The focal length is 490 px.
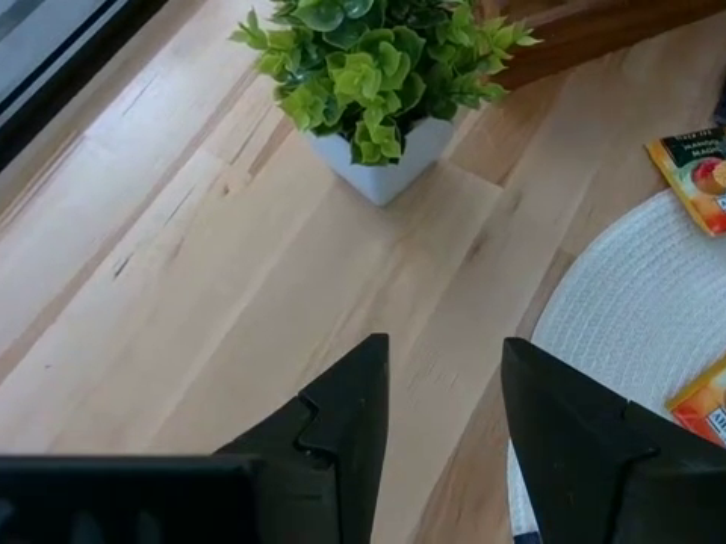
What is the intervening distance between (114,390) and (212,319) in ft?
0.20

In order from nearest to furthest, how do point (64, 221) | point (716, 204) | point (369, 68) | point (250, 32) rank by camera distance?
point (369, 68) → point (250, 32) → point (716, 204) → point (64, 221)

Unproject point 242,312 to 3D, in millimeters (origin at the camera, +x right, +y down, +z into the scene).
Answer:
(-66, 22, 280)

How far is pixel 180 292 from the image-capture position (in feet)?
0.95

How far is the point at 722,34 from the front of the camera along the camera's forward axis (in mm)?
314

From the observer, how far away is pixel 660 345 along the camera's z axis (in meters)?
0.25

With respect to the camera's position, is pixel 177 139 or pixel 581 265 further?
pixel 177 139

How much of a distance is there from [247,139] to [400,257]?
127 millimetres

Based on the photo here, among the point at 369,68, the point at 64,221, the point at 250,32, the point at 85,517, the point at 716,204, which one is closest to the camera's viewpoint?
the point at 85,517

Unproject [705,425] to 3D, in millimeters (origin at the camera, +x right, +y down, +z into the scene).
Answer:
(171, 77, 227)

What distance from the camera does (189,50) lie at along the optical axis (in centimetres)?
34.9

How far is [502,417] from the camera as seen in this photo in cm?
24.4

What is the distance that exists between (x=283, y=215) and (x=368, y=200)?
51 mm

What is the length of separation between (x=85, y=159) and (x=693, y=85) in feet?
1.30

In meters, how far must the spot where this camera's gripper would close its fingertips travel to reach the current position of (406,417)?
0.15

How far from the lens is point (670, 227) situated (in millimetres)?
268

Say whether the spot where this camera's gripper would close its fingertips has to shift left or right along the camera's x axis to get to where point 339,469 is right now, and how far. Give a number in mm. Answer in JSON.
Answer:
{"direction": "left", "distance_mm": 23}

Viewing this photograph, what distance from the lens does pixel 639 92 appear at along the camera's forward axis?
0.30 meters

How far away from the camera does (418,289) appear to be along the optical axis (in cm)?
27.3

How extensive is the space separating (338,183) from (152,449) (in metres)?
0.18

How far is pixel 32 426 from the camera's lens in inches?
10.64

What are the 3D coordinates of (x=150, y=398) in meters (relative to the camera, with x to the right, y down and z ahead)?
(-0.111, 0.067, 0.268)

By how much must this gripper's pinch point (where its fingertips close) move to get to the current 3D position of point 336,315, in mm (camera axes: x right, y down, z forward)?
(-35, 4, 165)

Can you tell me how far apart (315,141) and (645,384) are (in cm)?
21.7

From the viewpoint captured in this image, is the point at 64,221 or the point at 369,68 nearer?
the point at 369,68

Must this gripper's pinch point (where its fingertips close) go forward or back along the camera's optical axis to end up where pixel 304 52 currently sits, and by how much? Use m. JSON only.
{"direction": "forward", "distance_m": 0.094}

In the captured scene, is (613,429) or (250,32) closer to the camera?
(613,429)
